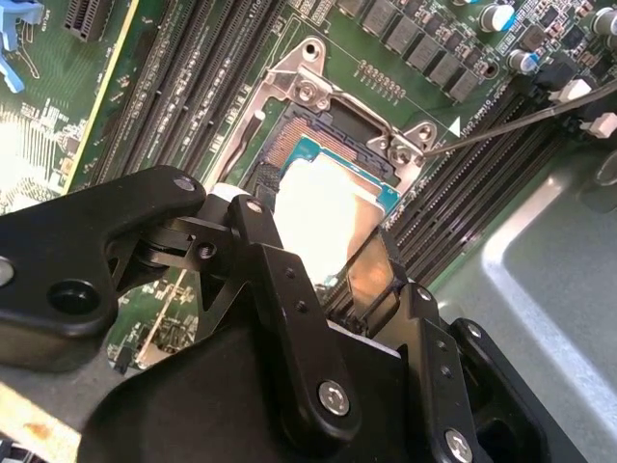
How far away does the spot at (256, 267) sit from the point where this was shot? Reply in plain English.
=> The range from the camera to the spot at (256, 267) is 8.7 cm.
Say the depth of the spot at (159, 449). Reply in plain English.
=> The spot at (159, 449) is at a depth of 4.9 cm.
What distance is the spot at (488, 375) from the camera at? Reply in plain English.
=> From the lens, the spot at (488, 375) is about 10.2 cm away.
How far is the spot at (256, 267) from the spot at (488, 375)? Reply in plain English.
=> Measured point to point, the spot at (256, 267) and the spot at (488, 375) are 6.9 cm apart.
